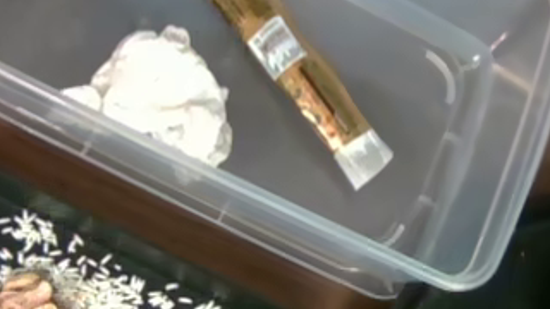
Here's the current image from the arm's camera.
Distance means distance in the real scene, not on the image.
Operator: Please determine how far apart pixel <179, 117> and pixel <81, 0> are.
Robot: About 120 millimeters.
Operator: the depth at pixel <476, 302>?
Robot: The camera is 324 millimeters from pixel <476, 302>.
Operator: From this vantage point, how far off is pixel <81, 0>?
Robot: Maybe 356 millimeters.
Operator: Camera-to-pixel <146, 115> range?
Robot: It's roughly 293 millimeters from the lens.
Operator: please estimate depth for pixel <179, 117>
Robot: 292 millimeters.
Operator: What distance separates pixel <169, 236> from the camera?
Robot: Roughly 322 millimeters from the viewpoint.
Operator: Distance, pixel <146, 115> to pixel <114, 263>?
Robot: approx 84 millimeters
